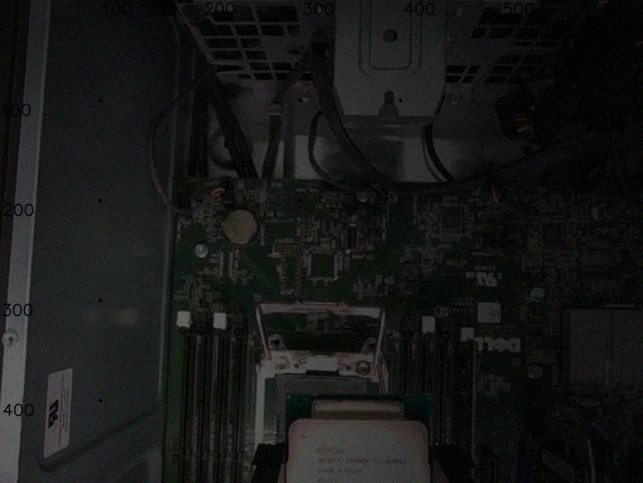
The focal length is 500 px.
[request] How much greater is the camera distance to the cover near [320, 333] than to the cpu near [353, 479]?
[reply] Around 5.7 in deeper.
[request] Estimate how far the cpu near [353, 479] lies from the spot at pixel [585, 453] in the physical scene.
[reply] approx 5.1 in
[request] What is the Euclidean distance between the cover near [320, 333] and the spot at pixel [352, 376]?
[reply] Somewhere around 1.2 in.
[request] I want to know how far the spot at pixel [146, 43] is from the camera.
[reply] Roughly 10.0 in from the viewpoint.
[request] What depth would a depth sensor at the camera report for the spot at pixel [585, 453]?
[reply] Roughly 8.4 in from the viewpoint.
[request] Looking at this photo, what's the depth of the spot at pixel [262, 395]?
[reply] About 11.1 in from the camera.
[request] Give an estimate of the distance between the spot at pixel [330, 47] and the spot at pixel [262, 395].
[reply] Looks like 7.4 in.
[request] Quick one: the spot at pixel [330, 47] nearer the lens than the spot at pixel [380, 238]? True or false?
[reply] true
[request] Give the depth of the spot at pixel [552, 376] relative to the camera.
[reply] Estimated at 11.0 in.
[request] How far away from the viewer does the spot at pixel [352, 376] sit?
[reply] I'd say 11.0 in.
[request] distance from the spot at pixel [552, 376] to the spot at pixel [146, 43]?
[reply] About 11.1 in.
